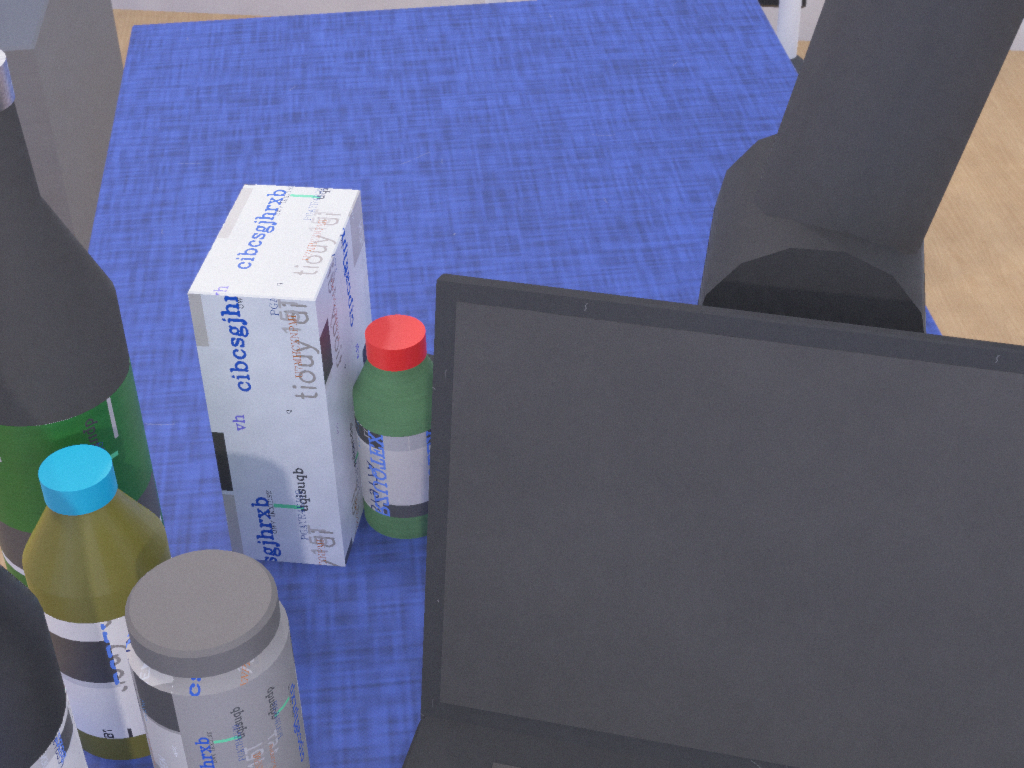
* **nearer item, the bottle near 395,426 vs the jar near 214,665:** jar
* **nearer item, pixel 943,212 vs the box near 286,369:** box near 286,369
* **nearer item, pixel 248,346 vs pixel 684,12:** pixel 248,346
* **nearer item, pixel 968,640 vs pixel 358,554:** pixel 968,640
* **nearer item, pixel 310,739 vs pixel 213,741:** pixel 213,741
